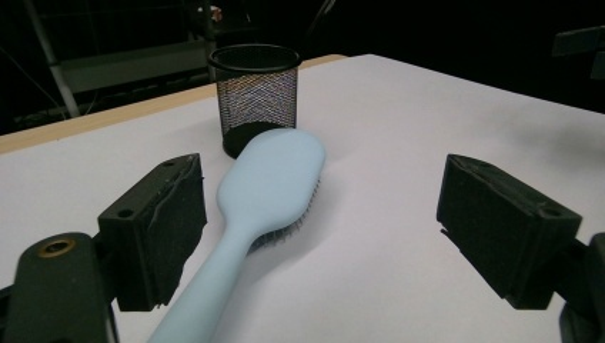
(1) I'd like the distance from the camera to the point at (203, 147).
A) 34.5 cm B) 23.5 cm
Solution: A) 34.5 cm
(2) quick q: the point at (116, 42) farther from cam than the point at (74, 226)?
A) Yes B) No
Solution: A) Yes
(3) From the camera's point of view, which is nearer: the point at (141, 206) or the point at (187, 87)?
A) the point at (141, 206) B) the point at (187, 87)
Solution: A) the point at (141, 206)
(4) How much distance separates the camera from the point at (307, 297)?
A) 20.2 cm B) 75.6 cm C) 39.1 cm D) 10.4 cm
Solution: A) 20.2 cm
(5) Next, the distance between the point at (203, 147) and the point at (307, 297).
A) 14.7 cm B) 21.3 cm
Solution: B) 21.3 cm
